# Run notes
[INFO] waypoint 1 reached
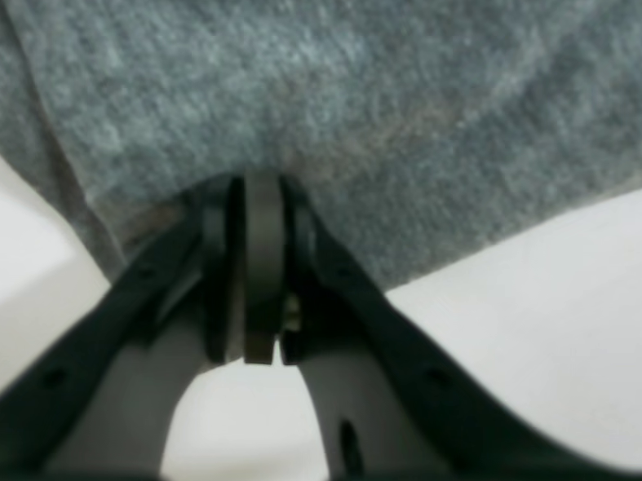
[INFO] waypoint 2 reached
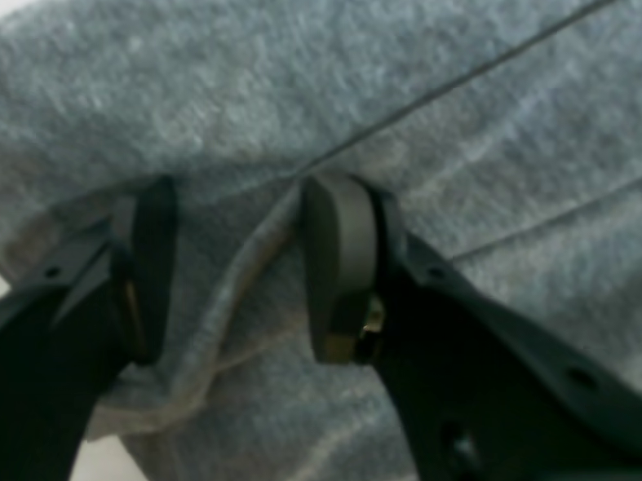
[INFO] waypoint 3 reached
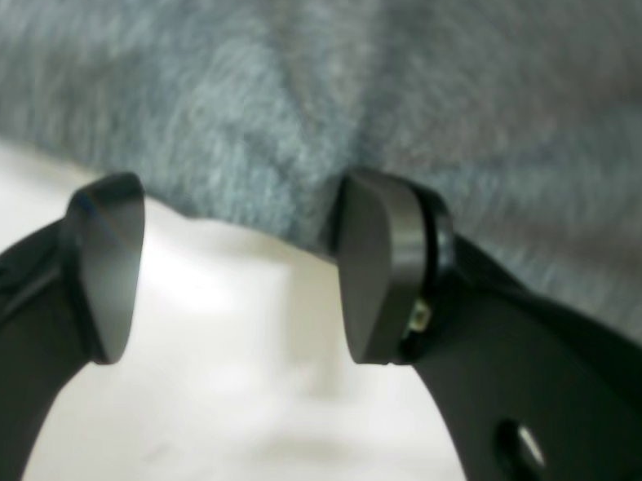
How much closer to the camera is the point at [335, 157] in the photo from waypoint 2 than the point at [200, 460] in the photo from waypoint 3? 2.3 inches.
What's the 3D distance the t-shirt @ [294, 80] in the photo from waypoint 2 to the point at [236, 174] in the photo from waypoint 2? 1.0 inches.
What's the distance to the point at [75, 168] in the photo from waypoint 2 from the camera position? 3.8 inches.
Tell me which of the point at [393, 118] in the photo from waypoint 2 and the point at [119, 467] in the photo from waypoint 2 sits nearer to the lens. The point at [393, 118] in the photo from waypoint 2.
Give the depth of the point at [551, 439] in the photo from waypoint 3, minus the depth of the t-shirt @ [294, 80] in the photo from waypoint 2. -1.3 inches.
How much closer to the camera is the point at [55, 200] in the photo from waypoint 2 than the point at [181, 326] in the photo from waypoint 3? 1.5 inches.
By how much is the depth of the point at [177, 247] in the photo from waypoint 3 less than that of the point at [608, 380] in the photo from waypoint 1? 1.0 inches.
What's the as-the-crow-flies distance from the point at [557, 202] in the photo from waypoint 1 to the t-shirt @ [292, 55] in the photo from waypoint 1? 3.2 inches.
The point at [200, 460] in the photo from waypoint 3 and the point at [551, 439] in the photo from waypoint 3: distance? 5.4 inches.
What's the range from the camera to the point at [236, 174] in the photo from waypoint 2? 4.1 inches.
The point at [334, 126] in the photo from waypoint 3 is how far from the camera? 4.3 inches.
